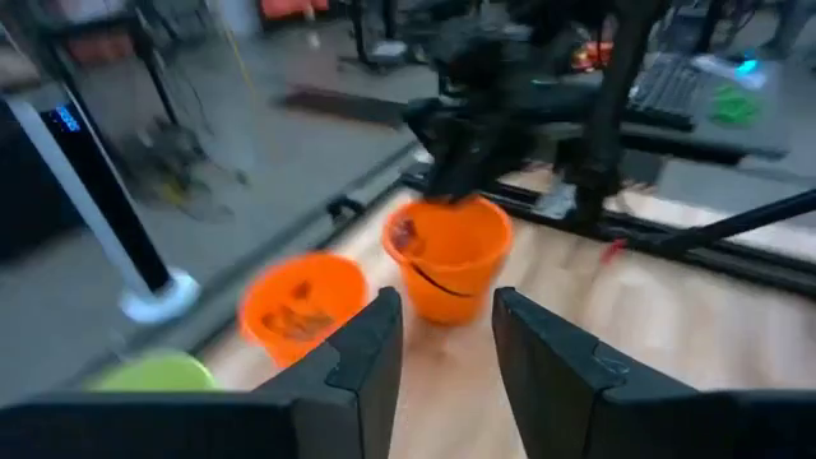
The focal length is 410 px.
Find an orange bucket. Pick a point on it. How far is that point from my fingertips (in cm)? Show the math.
Where the fingertips would meet: pixel (450, 306), depth ~ 11.0 cm
Orange bucket: pixel (446, 241), depth ~ 63.1 cm
Forward = object depth - fingertip depth = 63.1 - 11.0 = 52.1 cm
Right of the fingertips ~ 4.3 cm
Down from the fingertips ~ -0.7 cm
Straight-line distance = sqrt(forward**2 + right**2 + down**2) = sqrt(52.1**2 + 4.3**2 + (-0.7)**2) = 52.3 cm
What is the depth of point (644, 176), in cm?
92.7
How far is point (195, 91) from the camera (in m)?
4.30
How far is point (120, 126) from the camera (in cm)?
326.1
